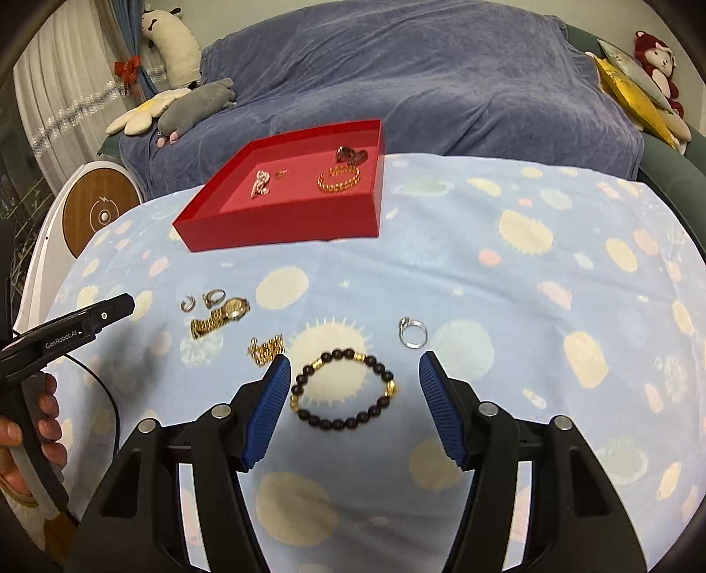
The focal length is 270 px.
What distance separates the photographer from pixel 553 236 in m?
0.23

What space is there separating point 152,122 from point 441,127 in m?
1.30

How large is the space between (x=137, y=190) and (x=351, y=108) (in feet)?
3.48

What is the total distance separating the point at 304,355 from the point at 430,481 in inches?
4.87

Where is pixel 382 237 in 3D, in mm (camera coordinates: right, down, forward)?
(28, -47, 258)

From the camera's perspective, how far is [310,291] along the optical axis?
0.23 m

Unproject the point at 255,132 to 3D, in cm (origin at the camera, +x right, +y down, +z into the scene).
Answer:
(-33.9, -53.3, 79.3)

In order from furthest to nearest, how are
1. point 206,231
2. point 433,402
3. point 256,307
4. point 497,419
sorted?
point 206,231
point 256,307
point 433,402
point 497,419

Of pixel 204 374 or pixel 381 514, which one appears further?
pixel 204 374

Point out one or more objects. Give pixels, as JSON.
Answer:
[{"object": "beaded bracelet", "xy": [344, 390]}]

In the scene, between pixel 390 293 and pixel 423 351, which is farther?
pixel 390 293

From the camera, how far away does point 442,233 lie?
0.815ft

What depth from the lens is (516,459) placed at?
0.05m

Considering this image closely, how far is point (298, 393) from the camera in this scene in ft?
0.56

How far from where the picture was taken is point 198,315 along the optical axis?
0.23 m

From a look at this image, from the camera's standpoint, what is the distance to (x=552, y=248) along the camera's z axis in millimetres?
215

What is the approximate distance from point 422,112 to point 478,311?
0.72 metres

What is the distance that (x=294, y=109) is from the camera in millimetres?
758
